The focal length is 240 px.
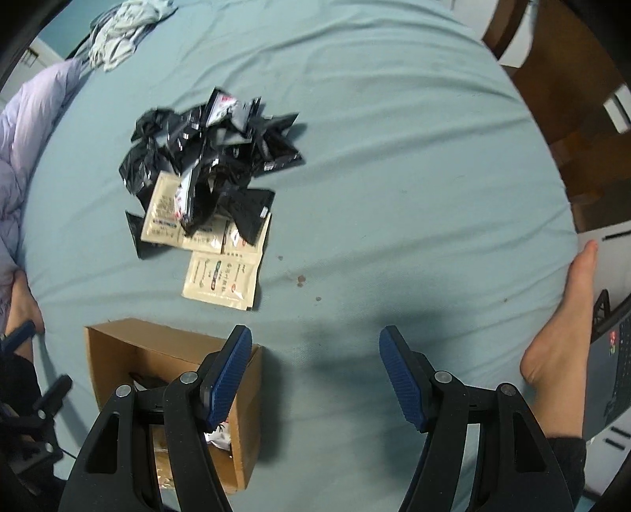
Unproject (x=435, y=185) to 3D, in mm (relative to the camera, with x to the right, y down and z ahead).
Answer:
(128, -80, 236)

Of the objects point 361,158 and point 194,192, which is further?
point 361,158

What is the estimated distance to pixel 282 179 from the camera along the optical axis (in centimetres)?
24.2

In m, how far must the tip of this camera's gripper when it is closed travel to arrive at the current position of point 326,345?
0.099

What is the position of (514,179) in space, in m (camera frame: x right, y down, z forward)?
(0.263, -0.107, 0.236)

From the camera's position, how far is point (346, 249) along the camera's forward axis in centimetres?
22.9

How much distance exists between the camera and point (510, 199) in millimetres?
232

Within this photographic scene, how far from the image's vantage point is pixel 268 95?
26.3cm

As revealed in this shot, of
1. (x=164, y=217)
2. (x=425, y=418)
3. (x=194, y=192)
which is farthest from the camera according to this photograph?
(x=164, y=217)

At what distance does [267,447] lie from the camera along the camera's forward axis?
20.1cm

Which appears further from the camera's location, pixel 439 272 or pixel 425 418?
pixel 439 272

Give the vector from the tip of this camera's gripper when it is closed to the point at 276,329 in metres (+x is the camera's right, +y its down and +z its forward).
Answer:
(-0.040, 0.030, 0.091)

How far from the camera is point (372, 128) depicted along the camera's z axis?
249mm

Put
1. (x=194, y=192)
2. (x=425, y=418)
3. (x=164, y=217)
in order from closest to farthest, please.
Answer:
(x=425, y=418) → (x=194, y=192) → (x=164, y=217)

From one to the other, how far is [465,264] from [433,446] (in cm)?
22.5

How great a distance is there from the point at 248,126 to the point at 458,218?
24.9 cm

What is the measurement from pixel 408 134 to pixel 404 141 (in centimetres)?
1.3

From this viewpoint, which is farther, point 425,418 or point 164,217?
point 164,217

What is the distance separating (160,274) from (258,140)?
181mm

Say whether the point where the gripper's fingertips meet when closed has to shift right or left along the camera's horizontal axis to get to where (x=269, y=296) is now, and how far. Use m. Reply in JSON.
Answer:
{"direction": "left", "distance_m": 0.046}

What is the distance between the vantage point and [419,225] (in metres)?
0.230

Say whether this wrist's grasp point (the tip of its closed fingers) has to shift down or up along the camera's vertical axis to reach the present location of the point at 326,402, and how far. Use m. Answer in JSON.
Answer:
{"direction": "down", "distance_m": 0.102}

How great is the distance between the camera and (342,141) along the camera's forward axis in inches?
9.74

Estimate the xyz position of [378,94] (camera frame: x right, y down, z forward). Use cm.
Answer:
(7.9, -21.3, 25.8)

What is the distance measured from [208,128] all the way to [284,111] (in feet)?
0.305

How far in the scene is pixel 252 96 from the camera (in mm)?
264

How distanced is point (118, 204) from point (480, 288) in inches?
18.13
